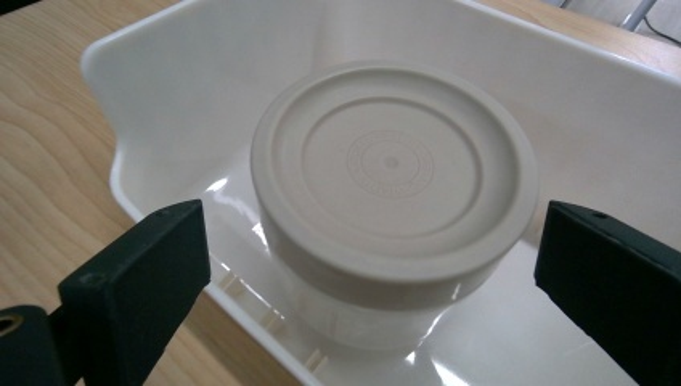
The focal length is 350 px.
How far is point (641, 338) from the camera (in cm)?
6.6
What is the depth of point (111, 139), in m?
0.219
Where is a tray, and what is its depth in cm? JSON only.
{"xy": [188, 73], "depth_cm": 15.2}
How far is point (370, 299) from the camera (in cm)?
8.4
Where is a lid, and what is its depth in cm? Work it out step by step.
Location: (394, 166)
Edges: (252, 145), (534, 201)
Apparent size = √((534 - 252)² + (201 - 145)²) = 288 px
Actual size ≈ 7.4 cm
Distance from the camera = focal length × actual size / apparent size = 350 × 7.4 / 288 = 9.0 cm
